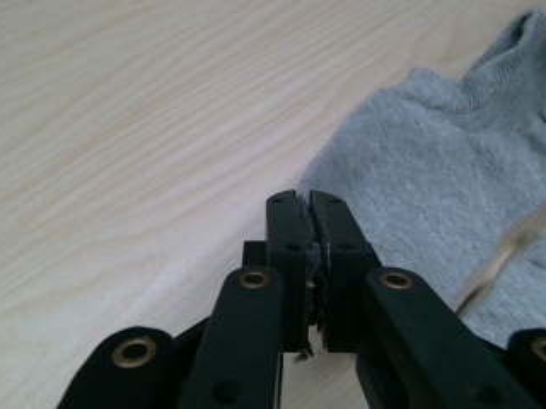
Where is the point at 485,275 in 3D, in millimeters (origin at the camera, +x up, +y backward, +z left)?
(-30, -156, -90)

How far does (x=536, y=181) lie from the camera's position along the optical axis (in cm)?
14.9

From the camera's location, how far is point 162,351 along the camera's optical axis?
0.193 feet

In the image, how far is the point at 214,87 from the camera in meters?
0.22

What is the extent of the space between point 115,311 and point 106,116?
4.54 inches

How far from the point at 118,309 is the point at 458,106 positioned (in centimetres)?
15.3

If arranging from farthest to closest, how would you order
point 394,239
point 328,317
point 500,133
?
point 500,133
point 394,239
point 328,317

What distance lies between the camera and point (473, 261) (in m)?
0.15

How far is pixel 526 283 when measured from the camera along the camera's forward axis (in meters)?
0.15

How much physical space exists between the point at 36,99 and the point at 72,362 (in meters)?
0.16

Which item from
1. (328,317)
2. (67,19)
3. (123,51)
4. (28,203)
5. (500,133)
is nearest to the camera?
(328,317)

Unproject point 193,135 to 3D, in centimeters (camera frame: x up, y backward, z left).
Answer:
(3.7, -20.1, 4.3)

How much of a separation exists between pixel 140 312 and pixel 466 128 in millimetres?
146

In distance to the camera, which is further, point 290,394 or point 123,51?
point 123,51

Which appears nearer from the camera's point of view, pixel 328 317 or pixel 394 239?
pixel 328 317

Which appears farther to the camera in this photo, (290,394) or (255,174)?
(255,174)

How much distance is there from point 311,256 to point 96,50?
232 millimetres

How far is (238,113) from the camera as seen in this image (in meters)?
0.21

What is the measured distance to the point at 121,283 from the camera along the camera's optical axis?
157mm

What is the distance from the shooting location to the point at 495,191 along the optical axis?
0.14 meters

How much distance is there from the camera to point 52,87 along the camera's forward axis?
8.86 inches

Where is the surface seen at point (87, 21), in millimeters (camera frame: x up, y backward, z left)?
(131, -261, 132)

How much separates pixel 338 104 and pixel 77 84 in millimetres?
159
